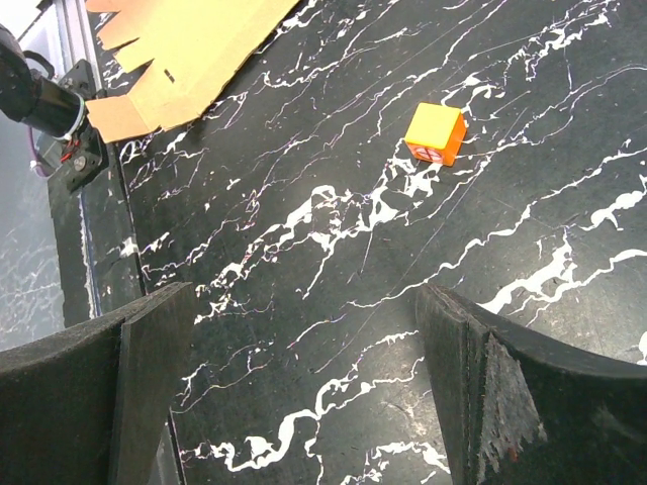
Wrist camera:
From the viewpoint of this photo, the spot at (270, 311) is 316 mm away.
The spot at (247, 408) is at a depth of 306 mm.
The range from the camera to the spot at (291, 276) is 314 mm.
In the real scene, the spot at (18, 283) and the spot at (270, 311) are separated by 399 mm, point to point.
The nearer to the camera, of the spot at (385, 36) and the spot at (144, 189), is the spot at (385, 36).
